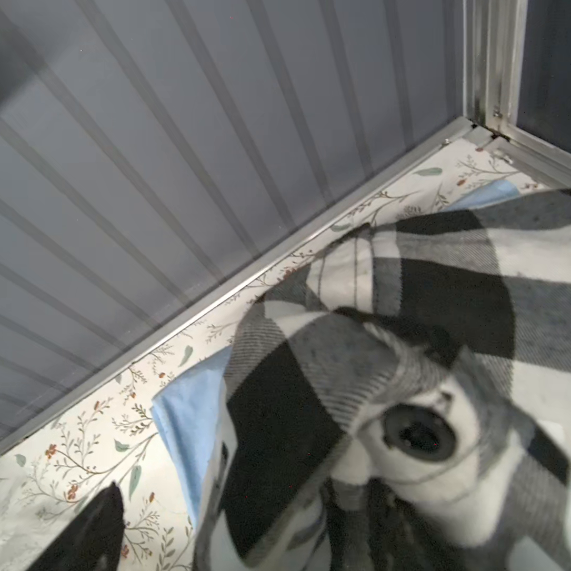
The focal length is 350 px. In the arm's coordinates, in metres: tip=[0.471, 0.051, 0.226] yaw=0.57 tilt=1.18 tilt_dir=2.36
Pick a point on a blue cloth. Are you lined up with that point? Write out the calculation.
Blue cloth: at (185, 406)
Going straight down, the gripper lands at: (391, 564)
Error right in the image ≈ -0.083 m
Error up in the image ≈ 0.070 m
Image right, in the arm's axes = (cos(yaw), sin(yaw)) = (cos(0.57), sin(0.57)) = (0.842, 0.540)
Image up, in the arm's axes = (-sin(yaw), cos(yaw)) = (-0.540, 0.842)
Move = error right × image right + error up × image up = -0.083 × (0.842, 0.540) + 0.070 × (-0.540, 0.842) = (-0.108, 0.014) m
Target = tip + move = (0.471, 0.051) + (-0.108, 0.014) = (0.363, 0.065) m
Length of the move = √((-0.108)² + 0.014²) = 0.109 m
Lined up (within 0.02 m)? 0.109 ≥ 0.02, so no
